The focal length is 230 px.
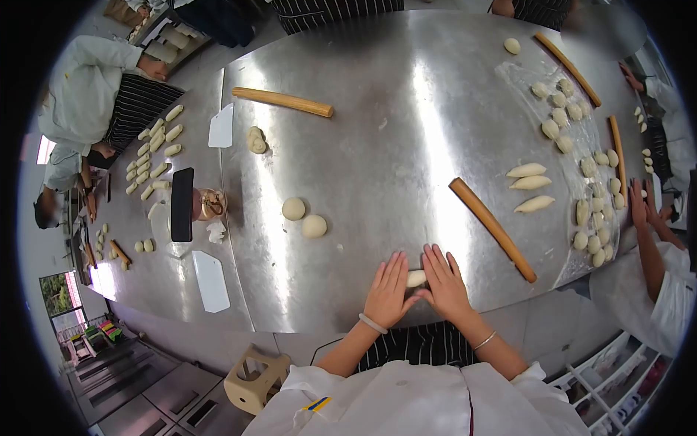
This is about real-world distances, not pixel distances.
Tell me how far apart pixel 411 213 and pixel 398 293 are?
0.518ft

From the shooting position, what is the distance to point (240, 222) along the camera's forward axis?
510 mm

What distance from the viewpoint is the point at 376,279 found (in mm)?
441

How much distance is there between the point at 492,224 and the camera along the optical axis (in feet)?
1.265

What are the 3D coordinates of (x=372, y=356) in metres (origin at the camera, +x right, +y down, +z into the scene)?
(0.054, 0.329, 0.465)

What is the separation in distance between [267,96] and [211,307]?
1.937 ft

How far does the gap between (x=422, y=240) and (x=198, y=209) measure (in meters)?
0.487

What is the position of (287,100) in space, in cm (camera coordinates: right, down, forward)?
(-14.0, -26.2, 44.5)

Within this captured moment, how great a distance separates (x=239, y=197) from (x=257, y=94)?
0.842ft

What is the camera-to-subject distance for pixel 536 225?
0.381 m

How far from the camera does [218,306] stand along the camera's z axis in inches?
20.94

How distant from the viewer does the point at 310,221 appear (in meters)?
0.450

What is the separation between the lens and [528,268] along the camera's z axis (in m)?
0.373

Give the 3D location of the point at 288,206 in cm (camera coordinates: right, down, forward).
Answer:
(-12.5, -2.3, 45.7)

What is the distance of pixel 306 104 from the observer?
436 millimetres

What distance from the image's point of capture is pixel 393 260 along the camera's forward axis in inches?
17.26
